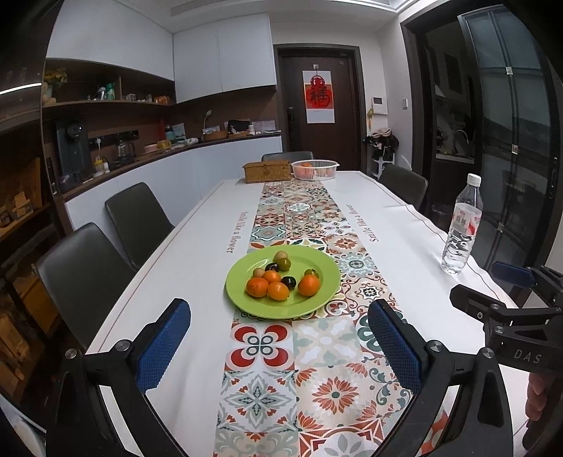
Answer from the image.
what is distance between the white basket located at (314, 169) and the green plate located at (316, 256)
roughly 718 millimetres
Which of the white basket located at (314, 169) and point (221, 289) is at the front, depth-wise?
point (221, 289)
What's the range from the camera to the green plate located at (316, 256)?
roughly 462 millimetres
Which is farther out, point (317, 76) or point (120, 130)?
point (317, 76)
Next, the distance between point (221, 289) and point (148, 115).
roughly 2185 millimetres
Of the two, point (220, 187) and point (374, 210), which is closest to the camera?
point (374, 210)
